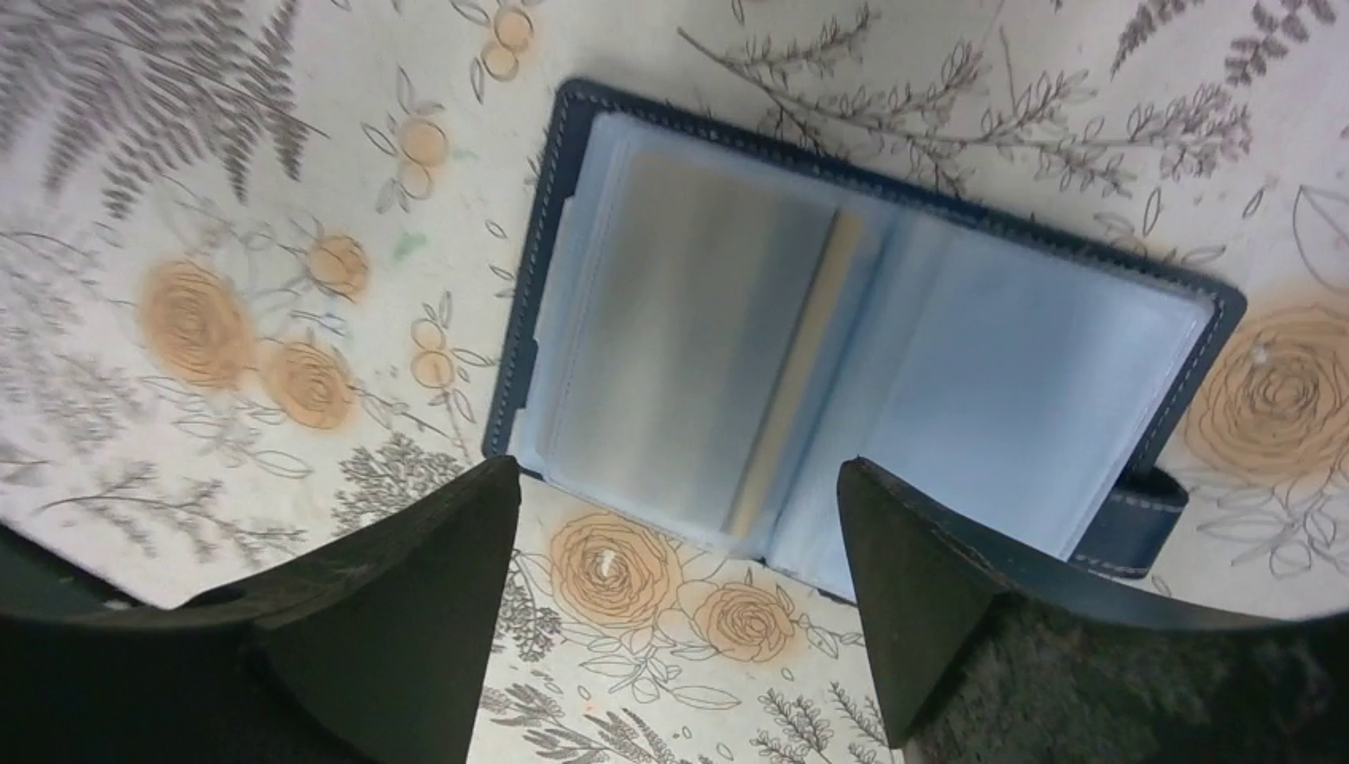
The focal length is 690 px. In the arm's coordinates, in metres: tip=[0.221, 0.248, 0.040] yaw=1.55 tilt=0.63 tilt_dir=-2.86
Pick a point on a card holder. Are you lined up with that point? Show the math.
Card holder: pixel (985, 365)
Where the gripper would land if it went straight down: (698, 438)
Gap right in the picture ≈ 0.064 m
Gap up in the picture ≈ 0.023 m
Picture right, in the arm's axes = (cos(yaw), sin(yaw)) = (cos(1.55), sin(1.55)) = (0.021, 1.000)
Picture up, in the arm's axes = (-sin(yaw), cos(yaw)) = (-1.000, 0.021)
Move = gap right · picture right + gap up · picture up = 0.064 · (0.021, 1.000) + 0.023 · (-1.000, 0.021) = (-0.022, 0.064) m
Target = tip + move = (0.221, 0.248) + (-0.022, 0.064) = (0.199, 0.312) m
Distance to move = √((-0.022)² + 0.064²) = 0.068 m
Lined up (within 0.02 m)? 0.068 ≥ 0.02, so no
